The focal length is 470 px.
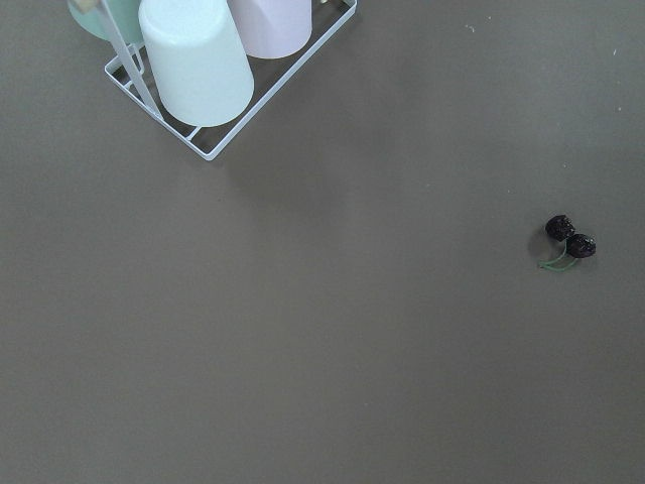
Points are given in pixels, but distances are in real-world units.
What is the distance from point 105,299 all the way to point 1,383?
10.7cm

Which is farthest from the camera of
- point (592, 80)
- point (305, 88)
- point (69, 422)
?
point (592, 80)

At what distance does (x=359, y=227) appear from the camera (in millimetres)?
450

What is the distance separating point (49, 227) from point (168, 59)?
0.21 metres

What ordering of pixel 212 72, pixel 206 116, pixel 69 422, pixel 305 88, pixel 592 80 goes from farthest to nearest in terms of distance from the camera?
pixel 592 80, pixel 305 88, pixel 69 422, pixel 206 116, pixel 212 72

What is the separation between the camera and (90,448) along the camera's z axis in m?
0.39

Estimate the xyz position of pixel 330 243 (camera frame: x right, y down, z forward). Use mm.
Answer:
(7, -1, 444)

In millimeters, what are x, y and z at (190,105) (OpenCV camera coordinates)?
(-98, -103, 347)

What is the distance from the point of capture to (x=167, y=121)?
45.0cm

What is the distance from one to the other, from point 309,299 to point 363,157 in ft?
0.49

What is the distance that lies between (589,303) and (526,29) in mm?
300

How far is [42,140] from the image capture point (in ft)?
1.43

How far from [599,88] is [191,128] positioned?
433mm

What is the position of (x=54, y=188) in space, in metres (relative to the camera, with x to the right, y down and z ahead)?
(-0.246, -0.052, 0.429)

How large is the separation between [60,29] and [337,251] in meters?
0.35

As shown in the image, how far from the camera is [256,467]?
1.313 ft

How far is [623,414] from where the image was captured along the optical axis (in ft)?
1.44

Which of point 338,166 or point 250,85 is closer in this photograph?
point 250,85

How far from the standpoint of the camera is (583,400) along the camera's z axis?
0.44m

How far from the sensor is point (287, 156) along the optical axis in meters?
0.46

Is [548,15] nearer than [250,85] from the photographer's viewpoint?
No

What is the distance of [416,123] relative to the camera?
47.7 centimetres
